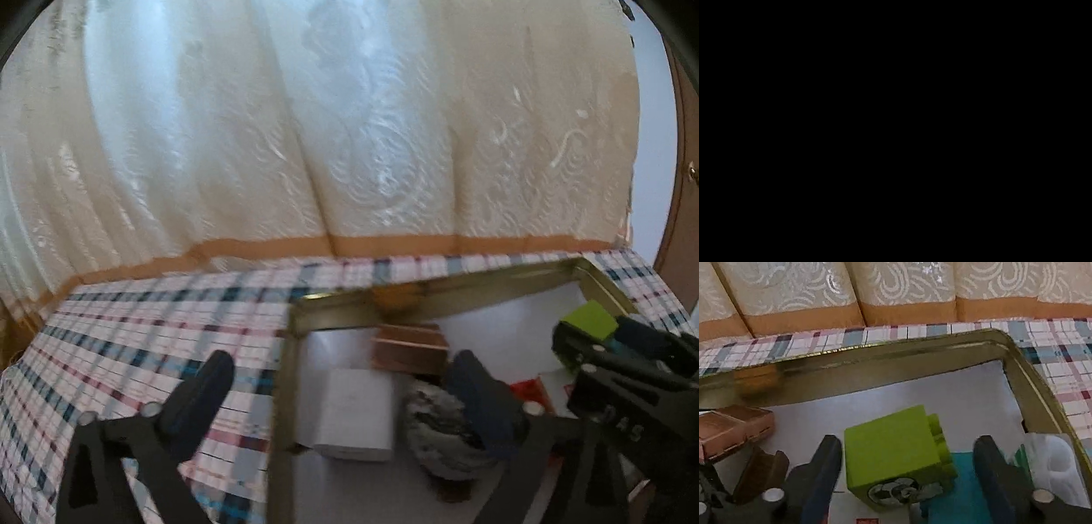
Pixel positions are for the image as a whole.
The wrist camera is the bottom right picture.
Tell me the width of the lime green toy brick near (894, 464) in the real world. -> 1.7 in.
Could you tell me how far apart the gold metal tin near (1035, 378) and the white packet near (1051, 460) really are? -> 2.4 in.
